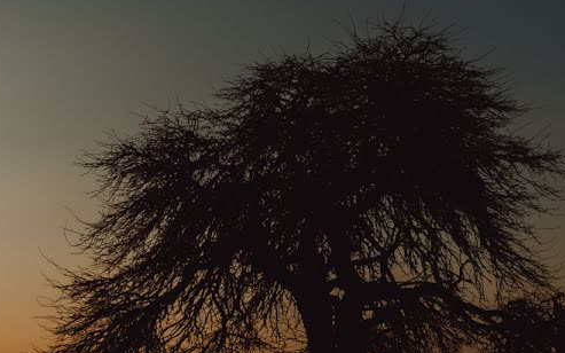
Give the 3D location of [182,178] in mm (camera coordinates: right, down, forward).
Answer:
(-2434, 41, 19922)

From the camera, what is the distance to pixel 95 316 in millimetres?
19049

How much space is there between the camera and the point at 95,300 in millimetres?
19175

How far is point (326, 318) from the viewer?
19.5 meters

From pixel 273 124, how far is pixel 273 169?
1.09 m

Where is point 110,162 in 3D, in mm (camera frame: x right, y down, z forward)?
(-4462, -374, 21036)

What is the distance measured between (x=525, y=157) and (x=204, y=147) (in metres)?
7.82

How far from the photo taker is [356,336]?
1923 cm

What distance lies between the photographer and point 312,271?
64.4 ft

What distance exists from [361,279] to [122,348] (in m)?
5.90

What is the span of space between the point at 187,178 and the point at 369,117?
4594 millimetres

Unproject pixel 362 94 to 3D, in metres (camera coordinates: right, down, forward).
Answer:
(1.86, -1.92, 19.48)

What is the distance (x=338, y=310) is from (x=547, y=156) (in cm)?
644

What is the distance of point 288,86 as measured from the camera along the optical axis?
20.3 m

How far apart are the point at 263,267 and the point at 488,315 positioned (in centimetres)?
543

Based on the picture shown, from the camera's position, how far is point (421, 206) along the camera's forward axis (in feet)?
63.7

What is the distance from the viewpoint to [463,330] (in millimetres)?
19738

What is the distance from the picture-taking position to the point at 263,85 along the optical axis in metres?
20.4
